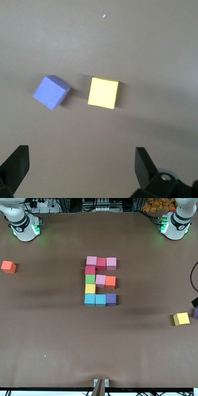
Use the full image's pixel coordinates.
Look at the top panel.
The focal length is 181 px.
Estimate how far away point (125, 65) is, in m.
0.459
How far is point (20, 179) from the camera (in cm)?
13.6
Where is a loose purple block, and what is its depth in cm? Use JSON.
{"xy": [51, 91], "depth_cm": 43.1}
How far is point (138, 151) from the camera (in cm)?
14.0
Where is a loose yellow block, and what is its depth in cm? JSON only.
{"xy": [103, 93], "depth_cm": 41.5}
